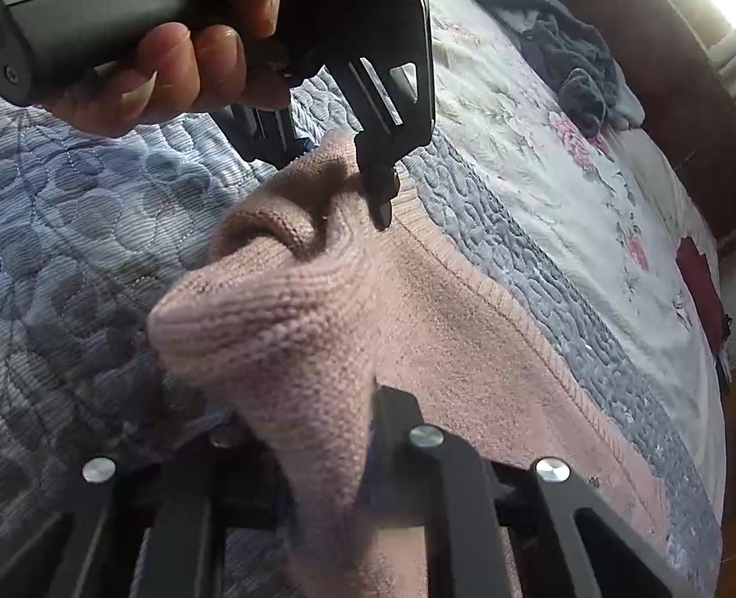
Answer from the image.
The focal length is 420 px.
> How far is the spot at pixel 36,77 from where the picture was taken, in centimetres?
5.5
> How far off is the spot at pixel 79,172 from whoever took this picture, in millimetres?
152
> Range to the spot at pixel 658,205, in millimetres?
978
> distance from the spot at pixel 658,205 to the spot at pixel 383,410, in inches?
49.9
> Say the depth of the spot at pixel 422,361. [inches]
8.7
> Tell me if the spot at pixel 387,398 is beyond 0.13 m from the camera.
no
